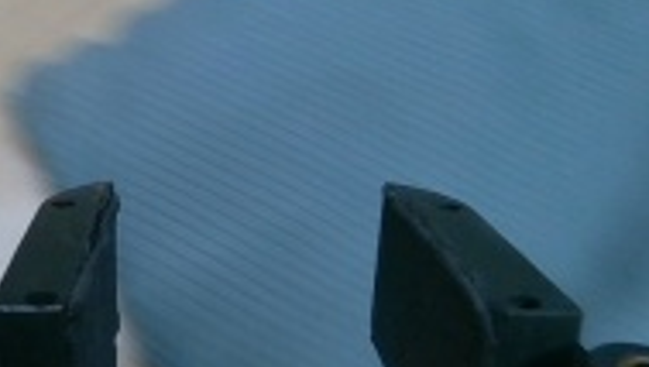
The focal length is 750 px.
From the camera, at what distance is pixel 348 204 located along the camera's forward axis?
16.0cm

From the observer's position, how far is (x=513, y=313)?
0.249 feet

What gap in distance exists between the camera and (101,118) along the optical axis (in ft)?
0.515

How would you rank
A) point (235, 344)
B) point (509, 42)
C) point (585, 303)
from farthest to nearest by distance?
point (509, 42)
point (585, 303)
point (235, 344)

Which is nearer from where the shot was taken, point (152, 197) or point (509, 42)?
point (152, 197)

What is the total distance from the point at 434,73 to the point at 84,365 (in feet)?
0.411

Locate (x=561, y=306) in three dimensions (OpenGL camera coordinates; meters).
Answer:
(0.022, -0.012, -0.078)

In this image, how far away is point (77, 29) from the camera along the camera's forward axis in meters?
0.167

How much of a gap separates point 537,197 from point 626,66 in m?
0.045

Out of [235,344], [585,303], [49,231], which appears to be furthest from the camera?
[585,303]

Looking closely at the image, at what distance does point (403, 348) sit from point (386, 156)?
3.00 inches

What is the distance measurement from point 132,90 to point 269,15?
39 millimetres

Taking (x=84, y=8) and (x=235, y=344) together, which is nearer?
(x=235, y=344)

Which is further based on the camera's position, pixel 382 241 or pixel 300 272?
pixel 300 272

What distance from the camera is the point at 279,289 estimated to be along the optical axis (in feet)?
0.484

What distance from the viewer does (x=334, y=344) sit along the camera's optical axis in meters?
0.145

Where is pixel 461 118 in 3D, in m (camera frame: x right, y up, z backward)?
(0.029, 0.014, -0.176)

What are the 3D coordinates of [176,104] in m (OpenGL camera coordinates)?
(-0.033, 0.017, -0.163)

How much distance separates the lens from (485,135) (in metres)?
0.176

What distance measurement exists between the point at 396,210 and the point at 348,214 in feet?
0.199

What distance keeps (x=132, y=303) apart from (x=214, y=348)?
1.8 cm

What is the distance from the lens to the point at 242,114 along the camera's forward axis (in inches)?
6.49

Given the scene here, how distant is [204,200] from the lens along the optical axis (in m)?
0.153
